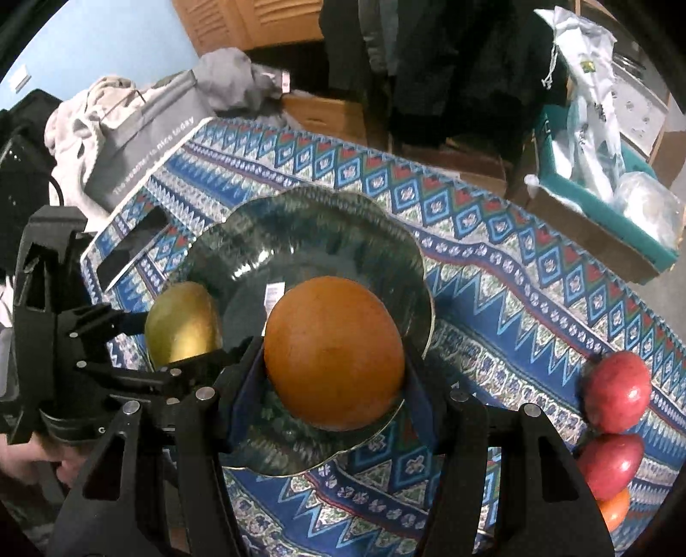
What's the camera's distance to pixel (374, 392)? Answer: Approximately 8.9 centimeters.
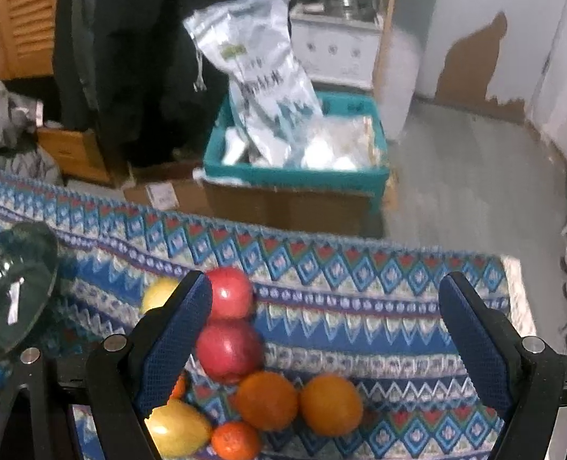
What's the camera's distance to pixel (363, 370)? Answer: Approximately 34.8 centimeters.
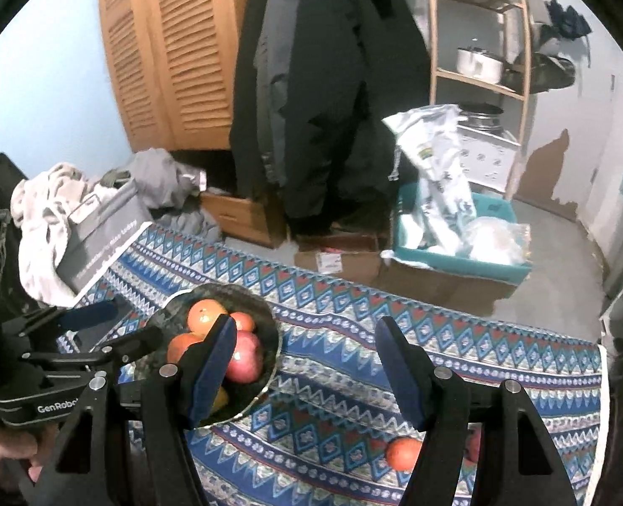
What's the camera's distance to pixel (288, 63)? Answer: Approximately 46.6 centimeters.
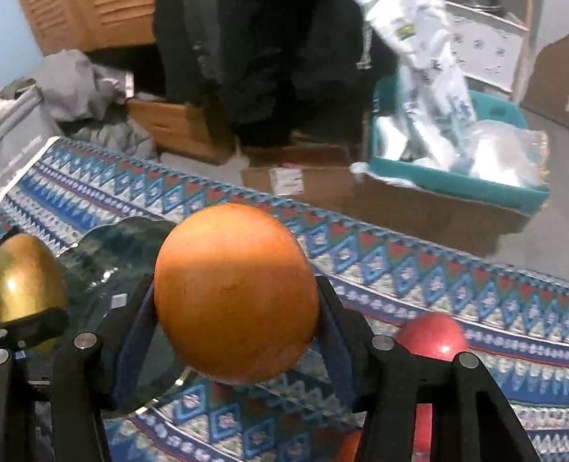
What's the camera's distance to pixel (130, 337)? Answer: Approximately 7.5 centimeters.
